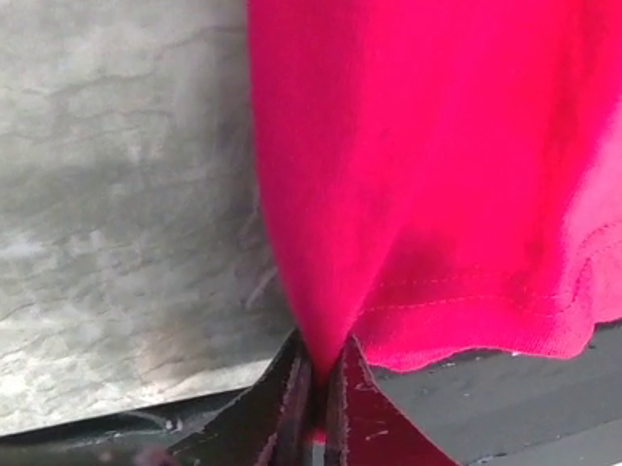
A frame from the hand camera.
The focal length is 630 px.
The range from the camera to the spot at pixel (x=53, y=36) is 8.8 centimeters.
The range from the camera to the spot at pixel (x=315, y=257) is 12.0 centimeters.
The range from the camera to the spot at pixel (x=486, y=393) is 19.8 centimeters.
